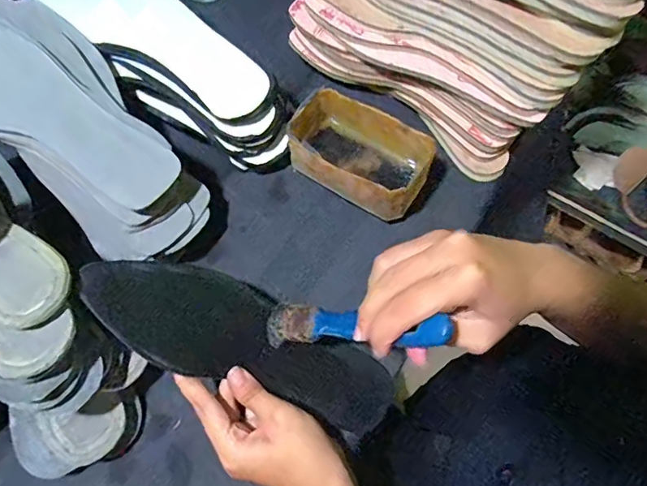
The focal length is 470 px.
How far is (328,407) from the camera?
1.234ft

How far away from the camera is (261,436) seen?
0.330 meters

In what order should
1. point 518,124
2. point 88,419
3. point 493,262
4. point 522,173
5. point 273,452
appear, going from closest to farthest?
point 493,262 < point 273,452 < point 88,419 < point 518,124 < point 522,173

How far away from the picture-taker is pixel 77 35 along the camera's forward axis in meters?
0.424

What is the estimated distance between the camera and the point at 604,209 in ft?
2.407

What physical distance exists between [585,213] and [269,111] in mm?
584

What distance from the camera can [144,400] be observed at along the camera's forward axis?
0.390m

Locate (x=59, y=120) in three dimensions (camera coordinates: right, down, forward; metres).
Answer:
(-0.210, -0.098, 0.372)

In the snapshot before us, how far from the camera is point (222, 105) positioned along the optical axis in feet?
1.378

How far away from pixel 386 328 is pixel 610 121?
68.2cm

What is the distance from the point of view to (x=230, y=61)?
1.404ft

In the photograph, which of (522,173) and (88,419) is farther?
(522,173)

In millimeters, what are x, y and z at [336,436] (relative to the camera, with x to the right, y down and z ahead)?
(10, 151, 375)

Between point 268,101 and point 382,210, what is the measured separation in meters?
0.143

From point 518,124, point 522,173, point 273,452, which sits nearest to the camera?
point 273,452

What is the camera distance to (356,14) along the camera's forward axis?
413mm

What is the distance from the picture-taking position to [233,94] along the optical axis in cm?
42.3

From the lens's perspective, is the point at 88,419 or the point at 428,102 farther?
the point at 428,102

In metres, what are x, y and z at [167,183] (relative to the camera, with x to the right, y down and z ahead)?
(-0.124, -0.048, 0.374)

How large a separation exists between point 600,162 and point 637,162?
5.2cm

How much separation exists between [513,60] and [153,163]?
30.1 centimetres

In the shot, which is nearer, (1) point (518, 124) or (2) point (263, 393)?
(2) point (263, 393)

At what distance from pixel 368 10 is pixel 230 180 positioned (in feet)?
0.676
